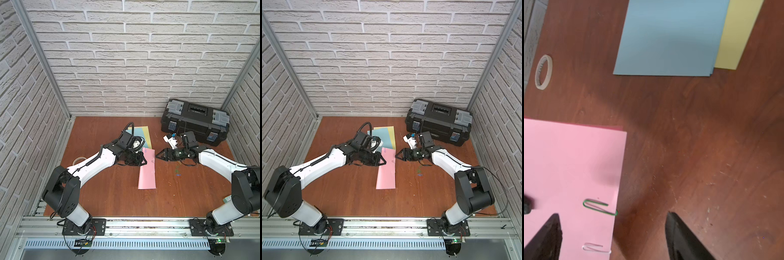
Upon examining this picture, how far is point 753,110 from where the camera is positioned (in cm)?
17.2

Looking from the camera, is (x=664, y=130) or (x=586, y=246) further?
(x=664, y=130)

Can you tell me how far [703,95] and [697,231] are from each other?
5.07 inches

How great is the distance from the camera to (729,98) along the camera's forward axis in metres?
0.181

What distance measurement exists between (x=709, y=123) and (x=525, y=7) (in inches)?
26.01

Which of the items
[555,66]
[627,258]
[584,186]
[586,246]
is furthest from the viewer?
[555,66]

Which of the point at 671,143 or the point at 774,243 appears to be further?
the point at 671,143

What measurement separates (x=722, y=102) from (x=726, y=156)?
4.9 cm

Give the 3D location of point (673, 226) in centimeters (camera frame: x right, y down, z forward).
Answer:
(0.8, 4.2, 8.4)

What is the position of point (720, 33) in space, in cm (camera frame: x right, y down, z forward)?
(6.4, -9.2, 19.1)

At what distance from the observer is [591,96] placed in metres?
0.293

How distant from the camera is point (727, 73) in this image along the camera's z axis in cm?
18.5

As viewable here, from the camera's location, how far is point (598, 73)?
289 mm

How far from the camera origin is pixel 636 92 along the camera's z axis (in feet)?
0.786

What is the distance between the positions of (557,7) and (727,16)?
0.436 meters

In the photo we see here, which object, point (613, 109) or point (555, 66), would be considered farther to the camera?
point (555, 66)

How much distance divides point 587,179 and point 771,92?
165 mm

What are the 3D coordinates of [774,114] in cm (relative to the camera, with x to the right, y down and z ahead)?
(9.5, -1.2, 16.5)

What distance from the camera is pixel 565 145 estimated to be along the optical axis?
0.356ft

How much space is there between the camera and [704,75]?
195 millimetres

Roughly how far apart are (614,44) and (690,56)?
0.443 feet

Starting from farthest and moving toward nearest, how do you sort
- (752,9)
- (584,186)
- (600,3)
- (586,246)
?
1. (600,3)
2. (752,9)
3. (586,246)
4. (584,186)

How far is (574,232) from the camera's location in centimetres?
14.7
